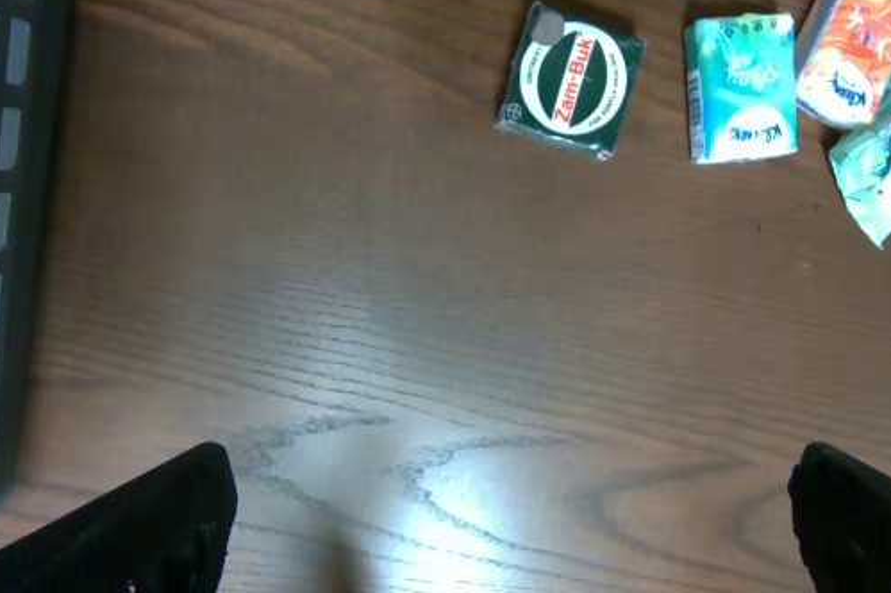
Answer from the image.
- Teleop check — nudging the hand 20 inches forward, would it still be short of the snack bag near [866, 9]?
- no
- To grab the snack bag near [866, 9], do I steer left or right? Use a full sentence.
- Compared with the jaws, the snack bag near [866, 9] is off to the right.
